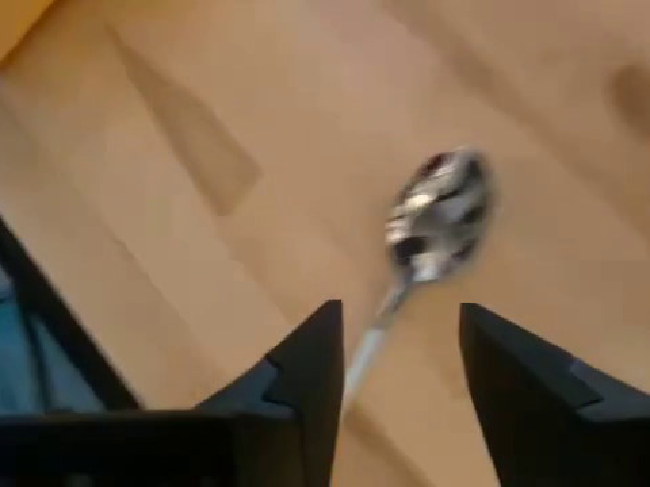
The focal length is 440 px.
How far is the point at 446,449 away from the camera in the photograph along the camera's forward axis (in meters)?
0.17

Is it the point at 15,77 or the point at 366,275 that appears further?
the point at 15,77

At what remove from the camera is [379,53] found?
0.17 metres

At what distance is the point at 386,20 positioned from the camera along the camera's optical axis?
0.563 feet

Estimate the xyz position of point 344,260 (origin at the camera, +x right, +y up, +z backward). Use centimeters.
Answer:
(0.9, -0.7, -18.5)

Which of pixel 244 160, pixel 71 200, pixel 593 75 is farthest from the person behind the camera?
pixel 71 200

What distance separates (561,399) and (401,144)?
130 mm

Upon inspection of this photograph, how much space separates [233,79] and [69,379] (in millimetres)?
185

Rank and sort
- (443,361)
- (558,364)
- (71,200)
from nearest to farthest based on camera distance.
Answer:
(558,364)
(443,361)
(71,200)

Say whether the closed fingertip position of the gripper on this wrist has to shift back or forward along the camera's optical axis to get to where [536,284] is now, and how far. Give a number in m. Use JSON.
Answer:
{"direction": "forward", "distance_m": 0.048}

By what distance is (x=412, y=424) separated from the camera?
17.7 cm

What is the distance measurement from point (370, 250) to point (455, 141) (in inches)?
2.16

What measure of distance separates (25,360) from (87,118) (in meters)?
0.14

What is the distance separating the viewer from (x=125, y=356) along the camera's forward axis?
23.7 cm

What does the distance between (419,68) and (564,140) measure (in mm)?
61

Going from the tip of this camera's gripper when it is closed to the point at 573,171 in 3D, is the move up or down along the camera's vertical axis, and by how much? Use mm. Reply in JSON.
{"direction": "up", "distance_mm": 45}

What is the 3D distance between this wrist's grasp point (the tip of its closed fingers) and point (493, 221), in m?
0.07

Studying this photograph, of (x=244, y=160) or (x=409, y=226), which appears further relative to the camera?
(x=244, y=160)

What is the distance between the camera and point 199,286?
0.706 ft

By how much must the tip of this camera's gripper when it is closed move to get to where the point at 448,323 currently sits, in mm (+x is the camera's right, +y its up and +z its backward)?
(27, -13, -62)

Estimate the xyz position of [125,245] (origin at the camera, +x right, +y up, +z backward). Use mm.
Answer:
(-99, -1, -232)

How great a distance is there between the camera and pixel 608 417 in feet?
0.17

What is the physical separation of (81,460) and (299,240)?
6.20 inches

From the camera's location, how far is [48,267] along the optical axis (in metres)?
0.26

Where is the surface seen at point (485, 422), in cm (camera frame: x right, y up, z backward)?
(3.2, -3.6, -8.4)

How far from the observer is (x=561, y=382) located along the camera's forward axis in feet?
0.20

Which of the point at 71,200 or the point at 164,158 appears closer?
the point at 164,158
